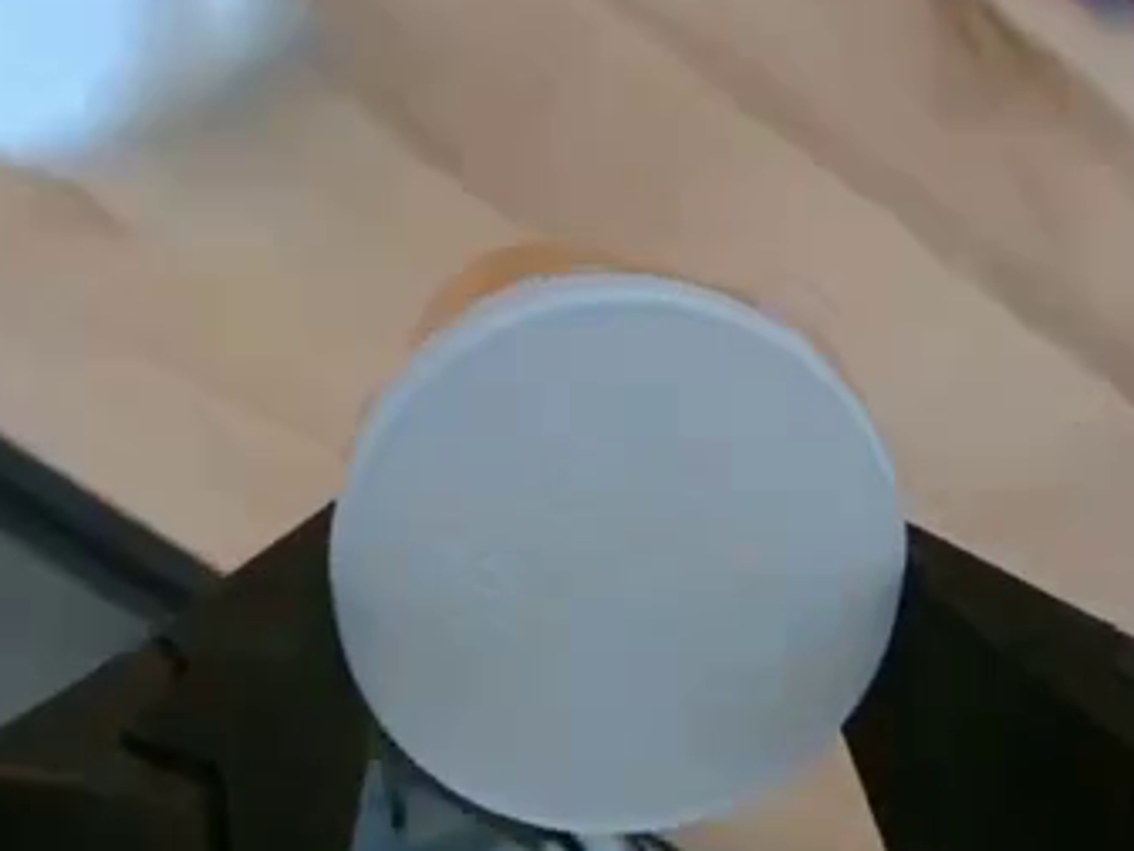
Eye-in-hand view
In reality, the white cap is 4 centimeters wide.
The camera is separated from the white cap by 8 centimeters.
